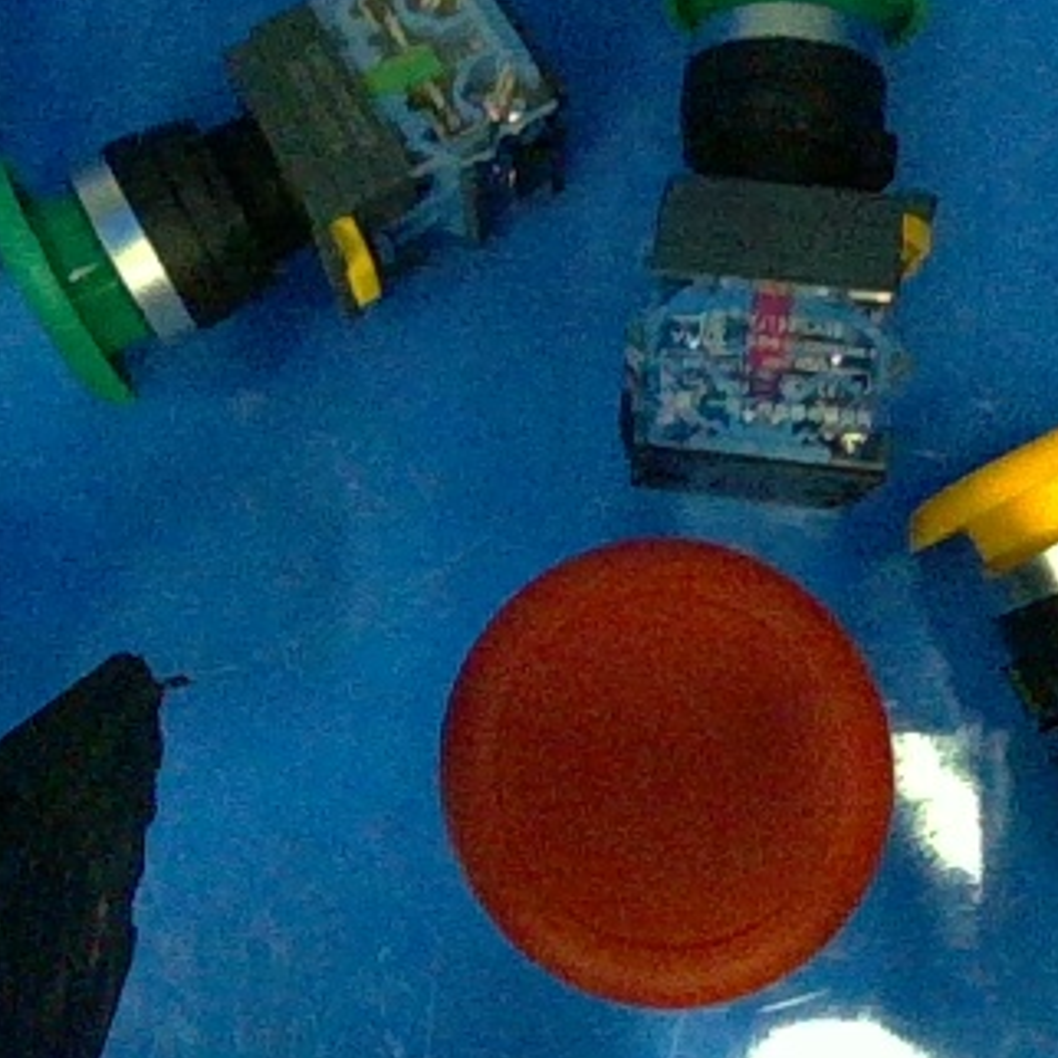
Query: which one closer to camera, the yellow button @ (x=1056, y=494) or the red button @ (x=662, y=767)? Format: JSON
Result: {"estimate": "red button"}
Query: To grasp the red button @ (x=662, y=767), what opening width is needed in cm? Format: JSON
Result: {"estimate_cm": 3.8}
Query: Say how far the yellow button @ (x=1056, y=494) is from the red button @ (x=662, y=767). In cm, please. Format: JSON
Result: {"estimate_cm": 7.5}
